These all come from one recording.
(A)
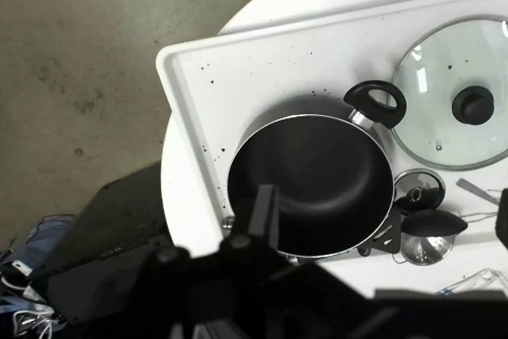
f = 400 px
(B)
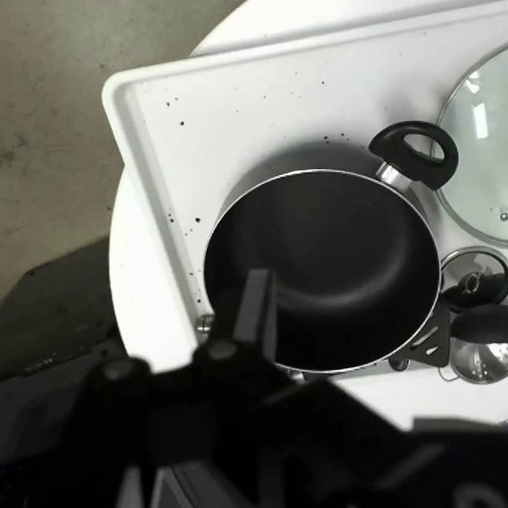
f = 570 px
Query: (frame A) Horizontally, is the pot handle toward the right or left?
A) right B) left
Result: A)
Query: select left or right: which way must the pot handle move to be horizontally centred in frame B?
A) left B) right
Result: A)
